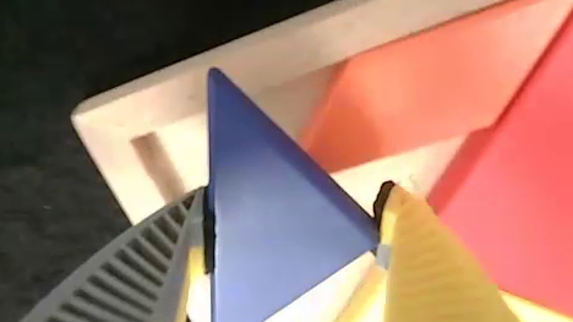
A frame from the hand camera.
- To place the orange triangle seen at (421,91) at the blue triangle seen at (262,225), which direction across the image would it travel, left or right?
- Left
- Using the wrist camera's axes, express the position of the red triangle seen at (556,189) relative to the orange triangle seen at (421,91) as left/right, up/down and forward/back distances. (Unit: inches)
- Right by 1.3 inches, down by 0.9 inches, forward by 0.4 inches
- Which way, up or down in the image, would the square wooden tray seen at (360,17) have to slide to end up at the blue triangle seen at (262,225)?
- Down
